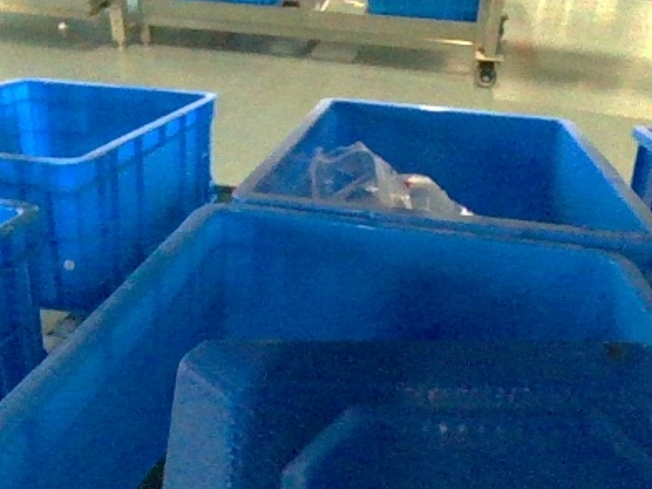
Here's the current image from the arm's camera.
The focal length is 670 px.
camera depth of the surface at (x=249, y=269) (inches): 21.2
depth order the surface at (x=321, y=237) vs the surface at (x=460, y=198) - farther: surface at (x=460, y=198)
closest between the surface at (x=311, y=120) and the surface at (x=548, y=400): surface at (x=548, y=400)
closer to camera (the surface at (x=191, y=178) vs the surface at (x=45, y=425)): surface at (x=45, y=425)
